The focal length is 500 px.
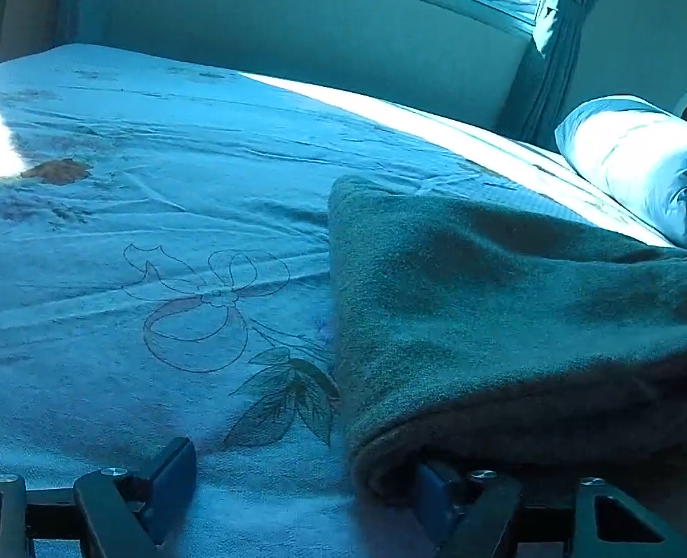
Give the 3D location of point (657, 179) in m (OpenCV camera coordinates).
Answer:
(0.631, -0.215, 0.844)

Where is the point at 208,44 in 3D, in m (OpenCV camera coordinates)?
(-0.434, -0.807, 1.512)

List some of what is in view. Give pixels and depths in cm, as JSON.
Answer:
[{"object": "rolled quilt", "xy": [678, 178], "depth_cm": 78.9}, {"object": "wide bed", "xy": [47, 296], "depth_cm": 20.5}]

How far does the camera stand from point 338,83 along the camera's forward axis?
5.445 feet

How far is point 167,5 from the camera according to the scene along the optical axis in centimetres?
142.9

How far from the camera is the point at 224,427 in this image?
160 mm

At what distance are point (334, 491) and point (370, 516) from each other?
0.015 metres

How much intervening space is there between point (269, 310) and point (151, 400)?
8.4 cm

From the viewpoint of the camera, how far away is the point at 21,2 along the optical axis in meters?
1.290

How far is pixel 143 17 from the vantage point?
4.675 feet

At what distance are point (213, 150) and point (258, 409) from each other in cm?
36.0

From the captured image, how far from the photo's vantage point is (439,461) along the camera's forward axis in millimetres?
122

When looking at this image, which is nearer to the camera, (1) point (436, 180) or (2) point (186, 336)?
(2) point (186, 336)

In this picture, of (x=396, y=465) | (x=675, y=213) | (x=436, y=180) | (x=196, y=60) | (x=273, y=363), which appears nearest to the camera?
(x=396, y=465)

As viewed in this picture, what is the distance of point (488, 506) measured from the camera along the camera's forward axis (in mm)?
86

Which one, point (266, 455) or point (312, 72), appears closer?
point (266, 455)

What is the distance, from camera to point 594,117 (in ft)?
3.673

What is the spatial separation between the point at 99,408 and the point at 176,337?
0.053 meters
